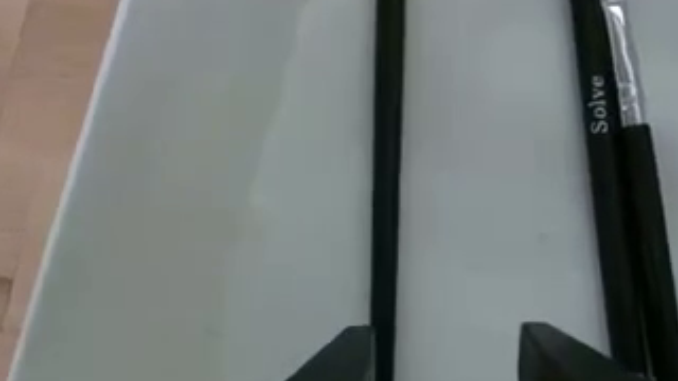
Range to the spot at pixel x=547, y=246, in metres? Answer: 0.137
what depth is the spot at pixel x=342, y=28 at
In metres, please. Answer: 0.155
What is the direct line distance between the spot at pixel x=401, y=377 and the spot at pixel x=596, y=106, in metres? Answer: 0.068
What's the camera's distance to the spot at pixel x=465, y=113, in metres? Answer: 0.146
